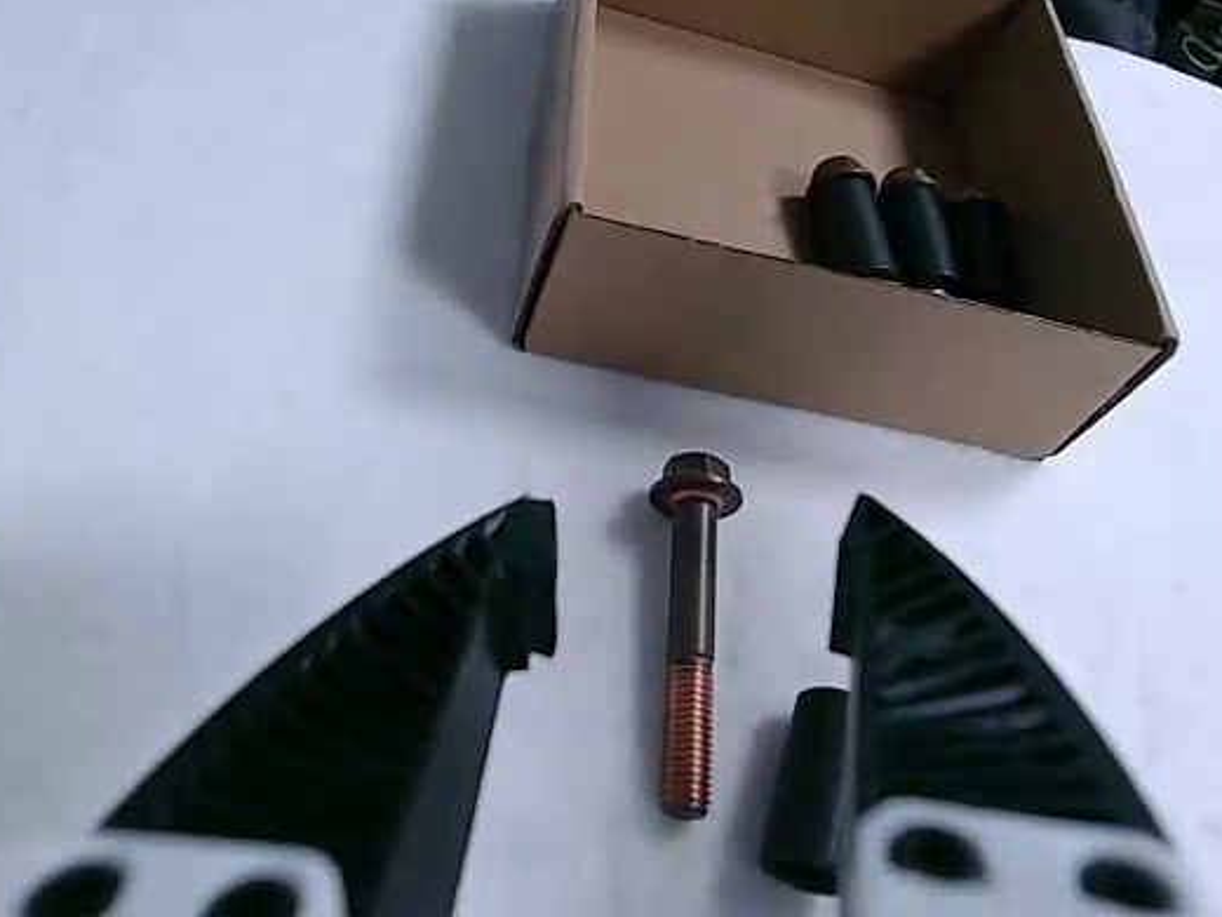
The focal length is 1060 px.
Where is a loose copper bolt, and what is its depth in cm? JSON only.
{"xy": [689, 647], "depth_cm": 22.0}
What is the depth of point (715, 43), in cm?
36.0
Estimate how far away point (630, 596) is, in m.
0.233
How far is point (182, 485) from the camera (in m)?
0.219
